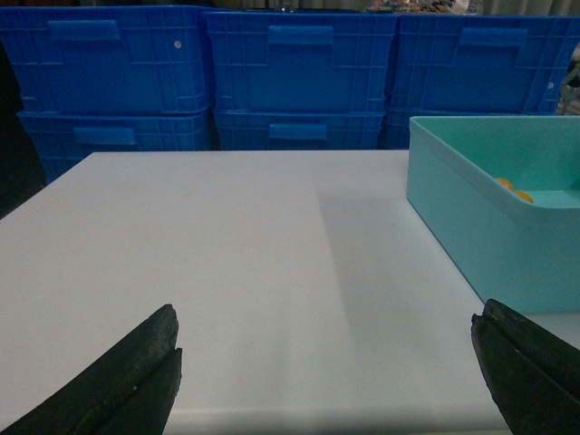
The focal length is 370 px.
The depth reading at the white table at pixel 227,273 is 34.0 cm.
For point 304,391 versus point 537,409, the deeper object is point 304,391.
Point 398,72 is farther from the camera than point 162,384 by 55.2 cm.
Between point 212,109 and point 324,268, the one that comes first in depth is point 324,268.
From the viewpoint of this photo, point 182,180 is 52.2 cm away.
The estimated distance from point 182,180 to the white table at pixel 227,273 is 23.3 cm.
